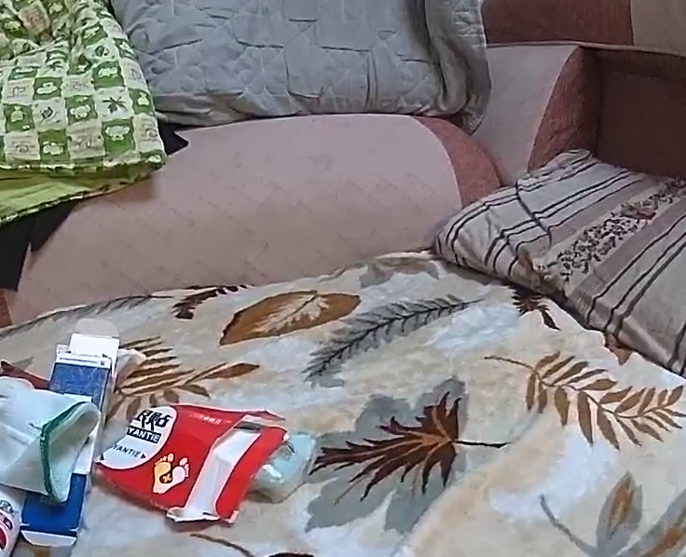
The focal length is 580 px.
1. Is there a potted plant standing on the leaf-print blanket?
No, there is no potted plant on the blanket.
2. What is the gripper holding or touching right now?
No gripper can be seen in the photo, so nothing is seen being held or touched.
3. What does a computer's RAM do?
RAM temporarily stores the data and programs a computer is actively using so they can be reached quickly.
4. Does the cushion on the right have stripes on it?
Yes, it has dark stripes running across it.
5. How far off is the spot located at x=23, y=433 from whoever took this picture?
24.7 centimetres from the camera.
